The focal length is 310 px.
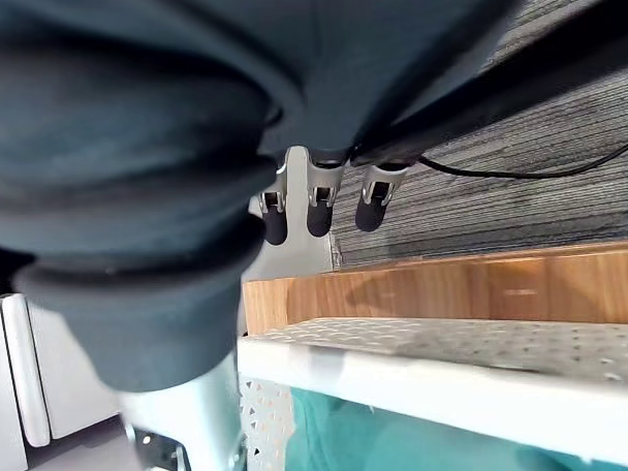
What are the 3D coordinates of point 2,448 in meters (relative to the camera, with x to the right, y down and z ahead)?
(-0.286, 0.196, 0.257)

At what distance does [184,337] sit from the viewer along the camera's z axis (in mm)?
59

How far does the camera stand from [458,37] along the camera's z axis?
2.11 inches

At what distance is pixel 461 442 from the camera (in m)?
0.118

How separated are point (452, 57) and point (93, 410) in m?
0.424

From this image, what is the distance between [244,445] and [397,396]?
5.6cm

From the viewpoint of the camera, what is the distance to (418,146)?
0.072 meters

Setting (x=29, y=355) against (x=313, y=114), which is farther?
(x=29, y=355)

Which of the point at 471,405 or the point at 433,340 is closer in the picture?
the point at 471,405

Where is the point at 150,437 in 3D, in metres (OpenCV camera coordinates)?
(-0.036, 0.044, 0.065)

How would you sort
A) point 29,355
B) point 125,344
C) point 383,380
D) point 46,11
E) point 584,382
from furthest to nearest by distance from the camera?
point 29,355, point 383,380, point 584,382, point 125,344, point 46,11

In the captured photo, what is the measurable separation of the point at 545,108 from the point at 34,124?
26.19 inches

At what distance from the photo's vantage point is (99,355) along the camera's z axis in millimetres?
56

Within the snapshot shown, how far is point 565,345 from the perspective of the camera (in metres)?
0.120

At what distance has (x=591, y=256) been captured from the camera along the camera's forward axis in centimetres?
15.1

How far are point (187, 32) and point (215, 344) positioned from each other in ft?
0.181

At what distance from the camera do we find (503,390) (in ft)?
0.310

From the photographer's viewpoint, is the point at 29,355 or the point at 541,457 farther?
the point at 29,355

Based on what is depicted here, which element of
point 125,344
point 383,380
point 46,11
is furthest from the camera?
point 383,380

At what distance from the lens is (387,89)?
6.5 cm

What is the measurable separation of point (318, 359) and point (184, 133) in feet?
0.372

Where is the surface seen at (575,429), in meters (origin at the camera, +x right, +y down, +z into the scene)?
(0.068, 0.051, 0.081)

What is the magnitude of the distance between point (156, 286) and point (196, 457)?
0.149 ft
